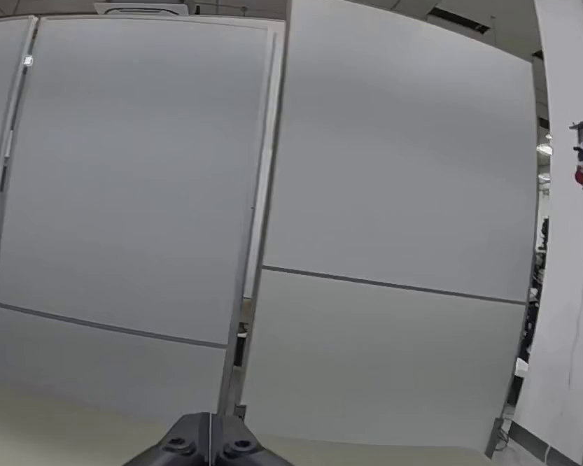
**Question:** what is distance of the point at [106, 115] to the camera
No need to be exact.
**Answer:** 1.3 m.

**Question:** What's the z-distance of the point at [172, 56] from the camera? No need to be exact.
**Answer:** 1.4 m.

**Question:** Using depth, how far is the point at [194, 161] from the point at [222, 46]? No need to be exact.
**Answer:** 0.5 m.

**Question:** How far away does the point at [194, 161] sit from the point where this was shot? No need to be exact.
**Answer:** 1.4 m.

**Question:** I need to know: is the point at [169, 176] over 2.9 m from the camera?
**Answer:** No.

